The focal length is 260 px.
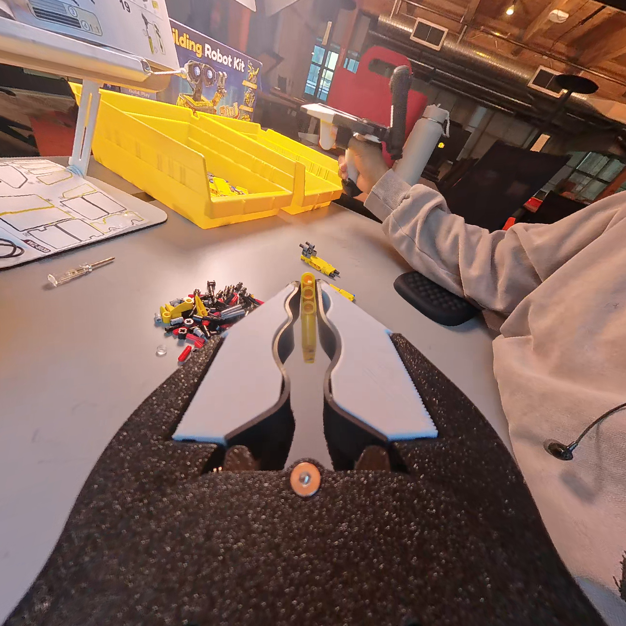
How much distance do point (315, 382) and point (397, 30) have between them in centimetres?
724.0

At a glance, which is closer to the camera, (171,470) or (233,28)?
(171,470)

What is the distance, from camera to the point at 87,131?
1.040 feet

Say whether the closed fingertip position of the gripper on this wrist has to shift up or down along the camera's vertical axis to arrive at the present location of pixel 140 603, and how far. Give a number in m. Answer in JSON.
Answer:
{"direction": "down", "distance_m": 0.056}

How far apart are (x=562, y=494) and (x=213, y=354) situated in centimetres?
28.0

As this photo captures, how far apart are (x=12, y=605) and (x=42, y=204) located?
1.153 feet

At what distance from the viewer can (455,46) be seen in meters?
4.787

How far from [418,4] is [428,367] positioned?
7.469 m

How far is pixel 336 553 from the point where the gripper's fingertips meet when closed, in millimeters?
122

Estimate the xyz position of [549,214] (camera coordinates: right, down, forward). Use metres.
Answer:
(2.494, -1.037, 2.770)

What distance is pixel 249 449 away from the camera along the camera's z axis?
0.217ft

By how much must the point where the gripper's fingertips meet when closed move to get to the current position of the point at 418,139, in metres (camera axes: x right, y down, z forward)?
(0.341, -0.544, 0.694)

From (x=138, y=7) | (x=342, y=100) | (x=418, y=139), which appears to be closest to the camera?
(x=138, y=7)

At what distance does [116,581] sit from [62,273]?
0.293 m

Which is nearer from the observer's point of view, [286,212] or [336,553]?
[336,553]

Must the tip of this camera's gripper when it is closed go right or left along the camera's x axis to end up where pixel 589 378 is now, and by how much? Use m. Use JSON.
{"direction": "right", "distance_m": 0.244}

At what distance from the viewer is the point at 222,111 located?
0.608 meters

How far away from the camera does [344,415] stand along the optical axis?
69 mm

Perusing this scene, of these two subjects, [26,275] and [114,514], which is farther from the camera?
[26,275]

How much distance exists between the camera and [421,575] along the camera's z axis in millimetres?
41

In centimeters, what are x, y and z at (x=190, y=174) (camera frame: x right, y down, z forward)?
(-16.3, -18.4, 34.9)

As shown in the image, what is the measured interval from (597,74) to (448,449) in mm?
7400

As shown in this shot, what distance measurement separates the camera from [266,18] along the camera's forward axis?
58.1cm

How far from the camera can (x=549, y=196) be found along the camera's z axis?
280.0 centimetres

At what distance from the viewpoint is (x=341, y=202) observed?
2.478 ft

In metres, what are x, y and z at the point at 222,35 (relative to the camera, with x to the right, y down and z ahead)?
(-0.187, -0.575, 0.545)

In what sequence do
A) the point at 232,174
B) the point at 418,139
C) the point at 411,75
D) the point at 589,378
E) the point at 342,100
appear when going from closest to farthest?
the point at 589,378 < the point at 411,75 < the point at 232,174 < the point at 418,139 < the point at 342,100
